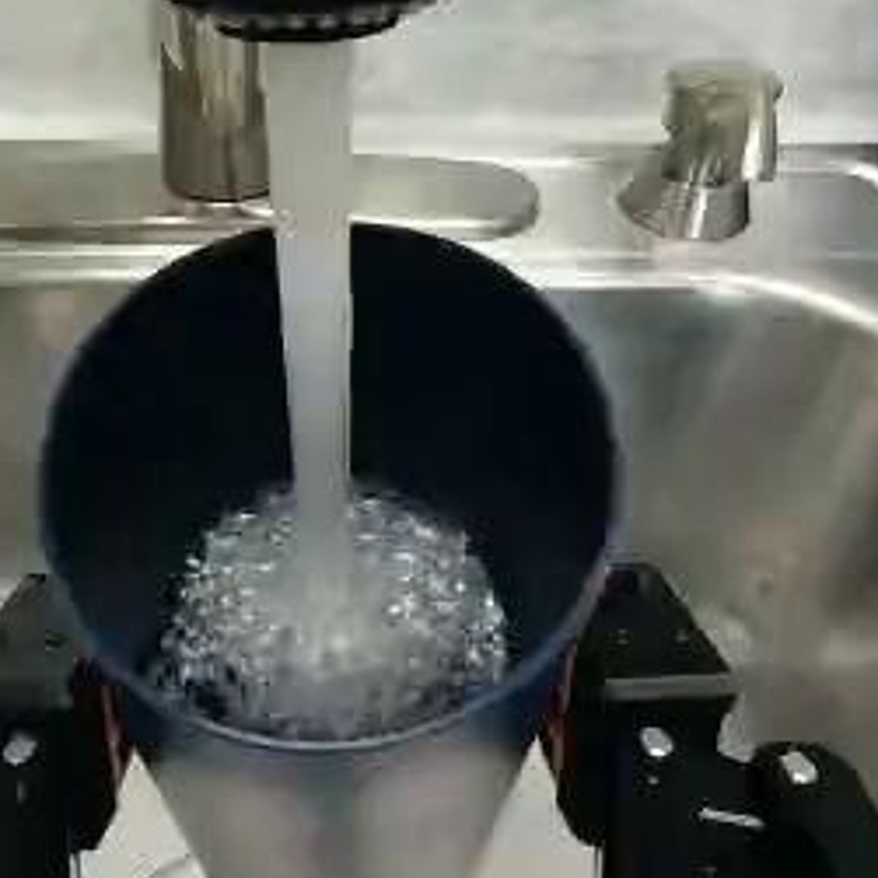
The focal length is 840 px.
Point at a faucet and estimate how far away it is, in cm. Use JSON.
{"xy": [722, 106], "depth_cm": 31.1}
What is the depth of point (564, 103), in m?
0.406
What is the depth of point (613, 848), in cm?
10.8
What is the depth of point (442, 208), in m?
0.352
